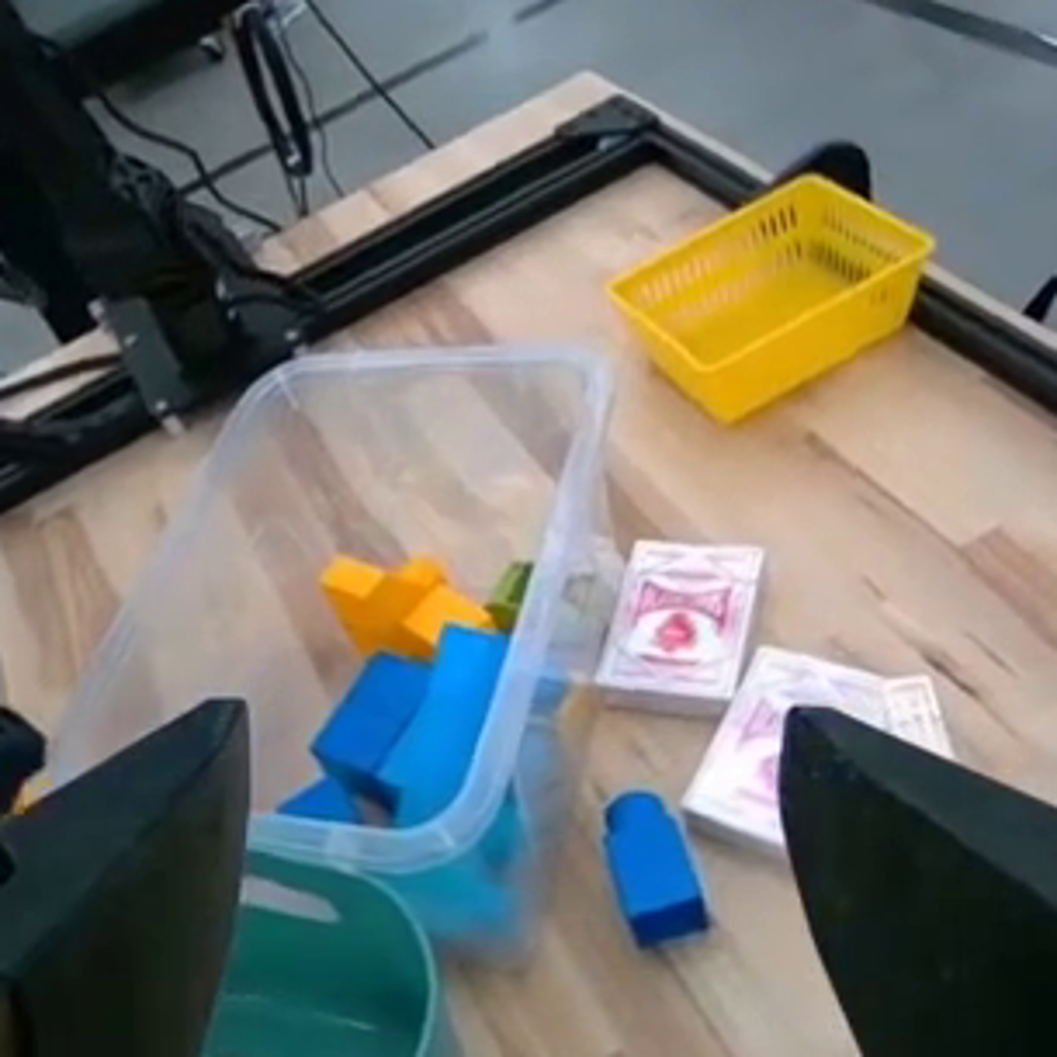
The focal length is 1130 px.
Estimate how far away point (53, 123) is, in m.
0.657
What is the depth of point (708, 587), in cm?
55.8
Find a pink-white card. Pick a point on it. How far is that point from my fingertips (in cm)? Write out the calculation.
Where the fingertips would meet: at (523, 747), depth ≈ 10.9 cm
Pink-white card: at (684, 615), depth ≈ 55.1 cm
Forward = object depth − fingertip depth = 55.1 − 10.9 = 44.2 cm
Right of the fingertips ≈ 12.1 cm
Down from the fingertips ≈ 1.1 cm
Distance = √(forward² + right² + down²) = √(44.2² + 12.1² + 1.1²) = 45.8 cm
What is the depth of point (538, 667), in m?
0.399
